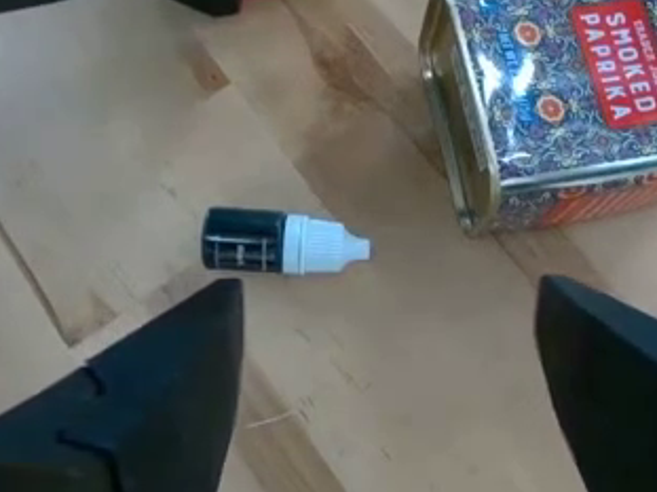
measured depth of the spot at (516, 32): 18.2 cm.
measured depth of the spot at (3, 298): 21.2 cm.
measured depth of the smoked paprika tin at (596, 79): 18.0 cm.
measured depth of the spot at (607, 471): 8.7 cm.
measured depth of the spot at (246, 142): 22.2 cm.
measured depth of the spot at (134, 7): 23.3 cm.
